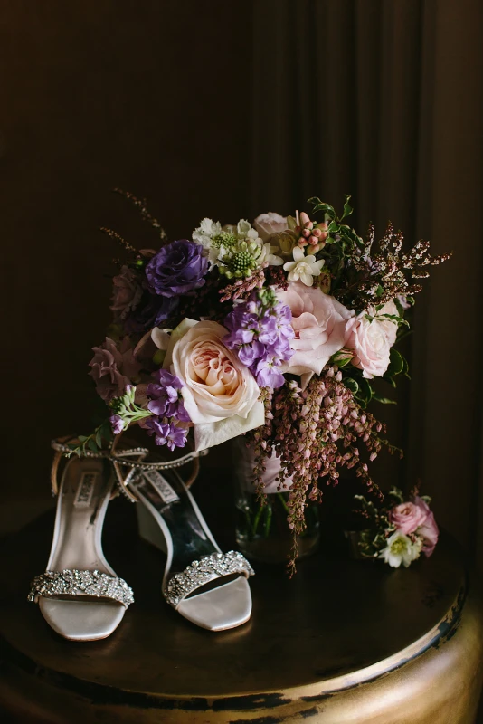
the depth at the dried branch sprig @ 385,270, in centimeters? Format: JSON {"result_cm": 94.6}
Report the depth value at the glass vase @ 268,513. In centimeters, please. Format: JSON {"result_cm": 107.2}
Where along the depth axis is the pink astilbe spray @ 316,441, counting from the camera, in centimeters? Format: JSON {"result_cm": 94.9}
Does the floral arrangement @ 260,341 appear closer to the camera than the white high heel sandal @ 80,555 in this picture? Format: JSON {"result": true}
